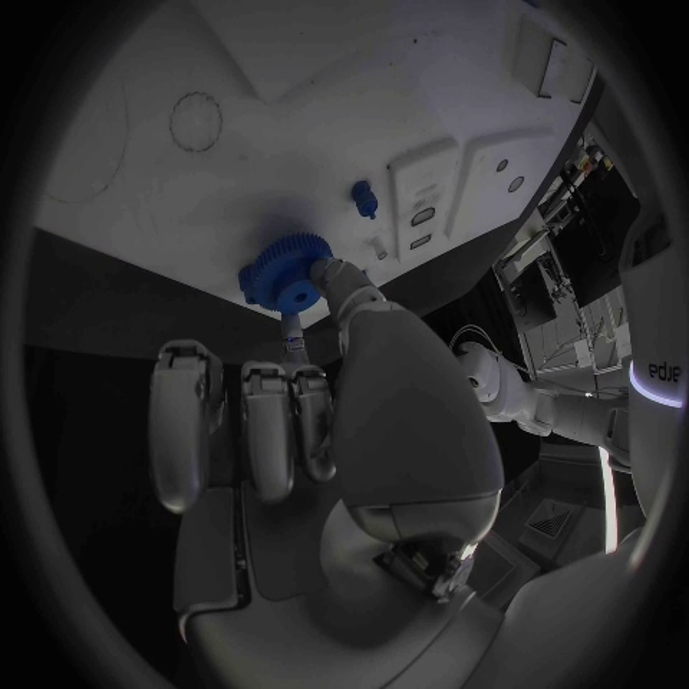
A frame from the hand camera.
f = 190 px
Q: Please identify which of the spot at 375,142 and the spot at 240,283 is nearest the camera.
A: The closer one is the spot at 375,142.
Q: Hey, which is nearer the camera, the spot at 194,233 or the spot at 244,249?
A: Closer: the spot at 194,233
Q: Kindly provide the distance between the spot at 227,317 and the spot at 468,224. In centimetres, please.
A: 29.2cm
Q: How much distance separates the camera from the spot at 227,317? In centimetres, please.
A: 18.6cm, roughly.
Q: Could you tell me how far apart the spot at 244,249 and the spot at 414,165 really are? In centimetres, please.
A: Just about 12.3cm.
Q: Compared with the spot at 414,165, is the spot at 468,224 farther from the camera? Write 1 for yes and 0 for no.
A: 1
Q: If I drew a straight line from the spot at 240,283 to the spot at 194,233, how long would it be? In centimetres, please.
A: Roughly 5.0cm in a straight line.
